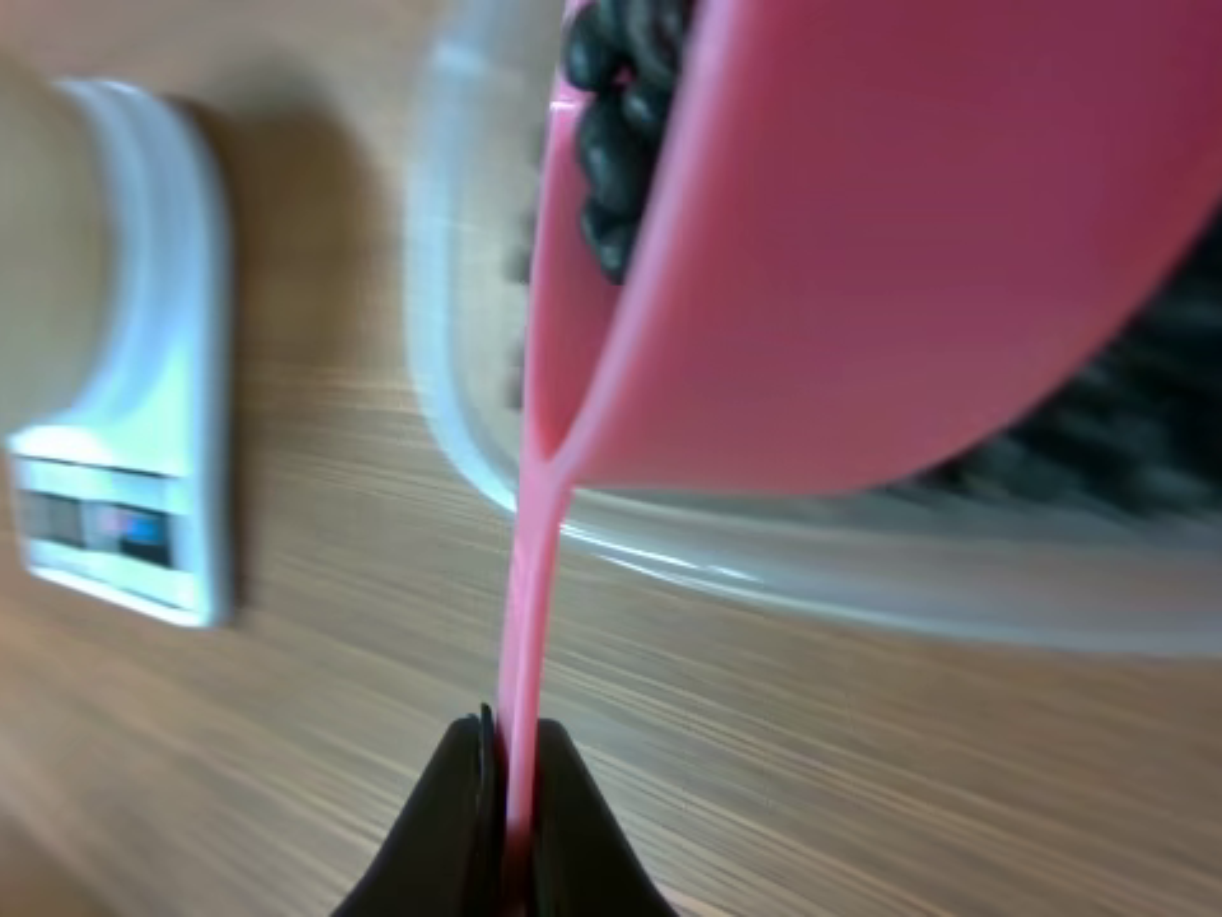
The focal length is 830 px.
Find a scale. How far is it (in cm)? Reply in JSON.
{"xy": [120, 467], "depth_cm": 34.2}
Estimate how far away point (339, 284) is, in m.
0.288
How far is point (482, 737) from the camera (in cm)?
8.5
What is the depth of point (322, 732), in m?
0.302
